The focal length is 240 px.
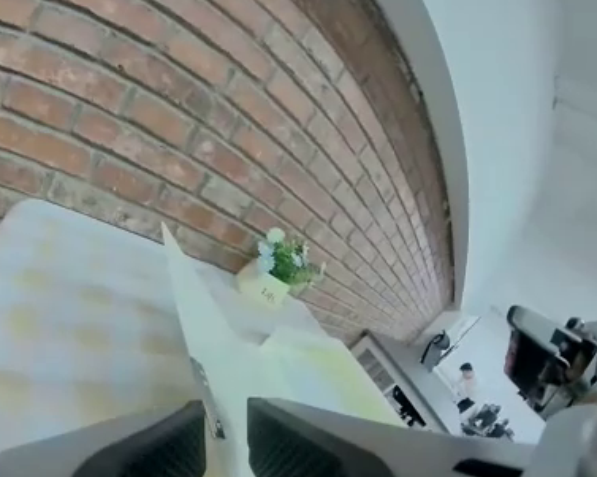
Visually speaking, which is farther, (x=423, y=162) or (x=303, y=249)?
(x=423, y=162)

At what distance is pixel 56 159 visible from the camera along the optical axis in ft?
0.807

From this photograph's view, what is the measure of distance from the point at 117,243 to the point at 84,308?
17.5 centimetres

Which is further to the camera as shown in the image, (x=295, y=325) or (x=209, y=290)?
(x=295, y=325)

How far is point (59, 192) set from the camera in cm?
26.5

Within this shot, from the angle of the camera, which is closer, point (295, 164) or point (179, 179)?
point (179, 179)

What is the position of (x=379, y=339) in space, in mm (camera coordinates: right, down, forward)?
(483, 550, 1330)

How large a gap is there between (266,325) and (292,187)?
12.22 inches

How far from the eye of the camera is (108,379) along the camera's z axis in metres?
0.143

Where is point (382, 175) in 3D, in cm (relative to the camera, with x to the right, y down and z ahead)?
(24.7, -18.6, 73.8)

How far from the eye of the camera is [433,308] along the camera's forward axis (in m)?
2.185

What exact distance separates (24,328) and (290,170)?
52.7cm

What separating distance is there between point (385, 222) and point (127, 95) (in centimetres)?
81.8

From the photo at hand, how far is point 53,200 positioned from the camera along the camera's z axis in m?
0.261

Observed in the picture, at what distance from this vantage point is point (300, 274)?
1.764 feet

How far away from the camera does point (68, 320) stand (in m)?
0.155

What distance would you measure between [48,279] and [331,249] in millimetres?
707

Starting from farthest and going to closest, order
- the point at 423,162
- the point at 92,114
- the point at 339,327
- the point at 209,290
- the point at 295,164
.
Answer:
the point at 339,327
the point at 423,162
the point at 295,164
the point at 209,290
the point at 92,114

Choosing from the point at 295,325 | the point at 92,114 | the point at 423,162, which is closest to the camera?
the point at 92,114

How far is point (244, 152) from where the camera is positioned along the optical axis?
453 mm

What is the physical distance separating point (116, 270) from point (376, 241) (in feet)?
2.718

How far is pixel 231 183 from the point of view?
46.6cm

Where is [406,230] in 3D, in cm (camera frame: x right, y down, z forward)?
(43.3, -4.0, 100.5)
